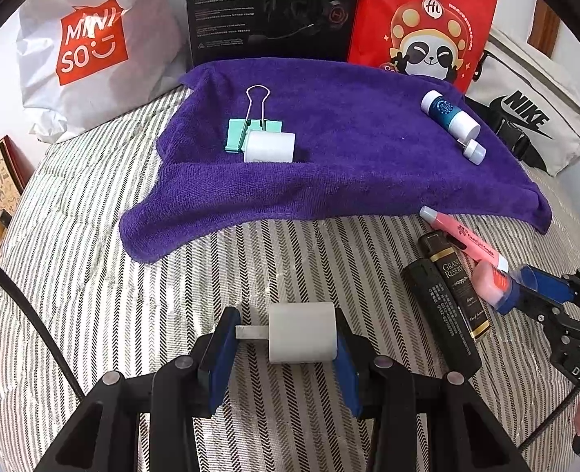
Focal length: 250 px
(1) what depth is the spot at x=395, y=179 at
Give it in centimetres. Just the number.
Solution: 13.8
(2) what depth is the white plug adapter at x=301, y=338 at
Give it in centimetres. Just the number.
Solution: 9.5
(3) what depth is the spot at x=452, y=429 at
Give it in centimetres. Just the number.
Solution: 4.2
